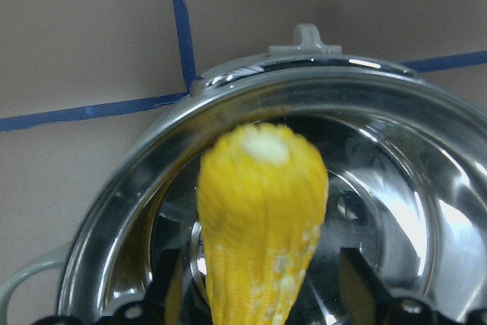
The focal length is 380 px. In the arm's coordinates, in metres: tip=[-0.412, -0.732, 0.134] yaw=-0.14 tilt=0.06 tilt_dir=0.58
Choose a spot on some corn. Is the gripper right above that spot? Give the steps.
Corn: pixel (262, 188)
Going straight down, the gripper lands at: (256, 256)
Error right in the picture ≈ 0.002 m
Error up in the picture ≈ 0.034 m
Picture right, in the arm's axes = (cos(yaw), sin(yaw)) = (cos(-0.14), sin(-0.14)) = (0.990, -0.140)
Picture up, in the arm's axes = (-sin(yaw), cos(yaw)) = (0.140, 0.990)
Move = error right × picture right + error up × picture up = 0.002 × (0.990, -0.140) + 0.034 × (0.140, 0.990) = (0.007, 0.033) m
Target = tip + move = (-0.412, -0.732) + (0.007, 0.033) = (-0.405, -0.699) m
Length of the move = √(0.007² + 0.033²) = 0.034 m
Lined up (within 0.02 m)? 0.034 ≥ 0.02, so no
